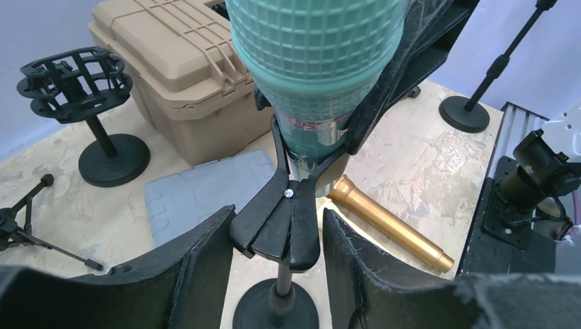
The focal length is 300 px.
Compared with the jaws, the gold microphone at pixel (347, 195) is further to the right in the image.
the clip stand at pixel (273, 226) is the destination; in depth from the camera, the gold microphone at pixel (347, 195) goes closer
